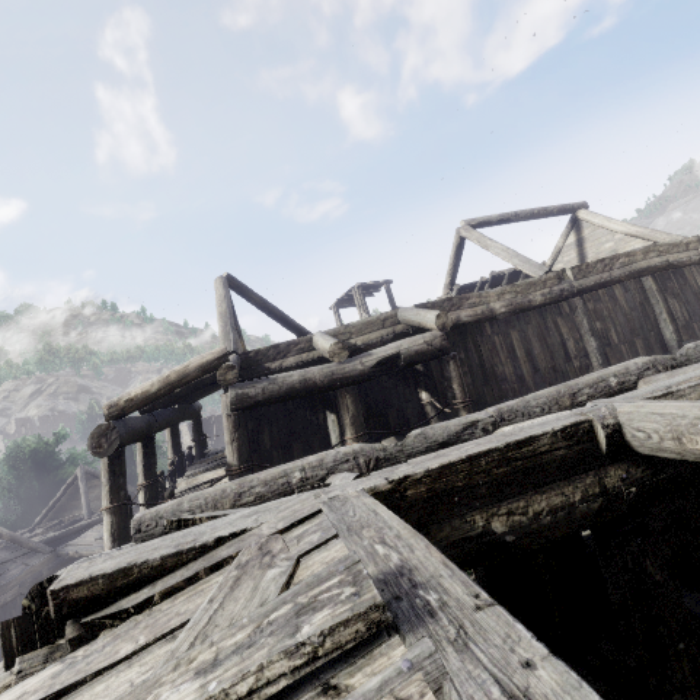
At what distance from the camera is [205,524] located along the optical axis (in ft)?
11.7

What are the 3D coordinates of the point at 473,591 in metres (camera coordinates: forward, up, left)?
(1.81, -0.89, -0.46)

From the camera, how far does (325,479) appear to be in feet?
18.0

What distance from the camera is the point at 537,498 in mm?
3718

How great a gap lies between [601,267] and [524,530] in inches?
455

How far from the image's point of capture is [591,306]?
42.1ft

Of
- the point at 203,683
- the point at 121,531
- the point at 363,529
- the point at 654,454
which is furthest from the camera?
the point at 121,531

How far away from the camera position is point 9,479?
40.7 meters

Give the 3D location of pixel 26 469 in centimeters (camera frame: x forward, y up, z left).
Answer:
(4055, -1014, 2773)

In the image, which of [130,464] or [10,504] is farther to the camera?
[130,464]

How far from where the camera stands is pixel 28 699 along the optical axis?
2.40 metres

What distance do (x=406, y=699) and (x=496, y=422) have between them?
4.88m

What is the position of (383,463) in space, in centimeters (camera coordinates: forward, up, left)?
(564, -133, -40)

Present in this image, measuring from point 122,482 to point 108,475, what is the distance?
11.5 inches

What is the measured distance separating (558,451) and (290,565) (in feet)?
7.86

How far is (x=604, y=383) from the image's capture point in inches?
250

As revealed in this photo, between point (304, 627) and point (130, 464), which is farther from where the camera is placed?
point (130, 464)

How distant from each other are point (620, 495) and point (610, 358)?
10.1 m

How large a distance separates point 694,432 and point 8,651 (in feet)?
15.3

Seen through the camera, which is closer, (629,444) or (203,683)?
(203,683)

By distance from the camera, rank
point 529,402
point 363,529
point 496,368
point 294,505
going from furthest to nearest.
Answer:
point 496,368, point 529,402, point 294,505, point 363,529

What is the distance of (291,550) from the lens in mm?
2743

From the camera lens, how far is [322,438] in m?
11.3
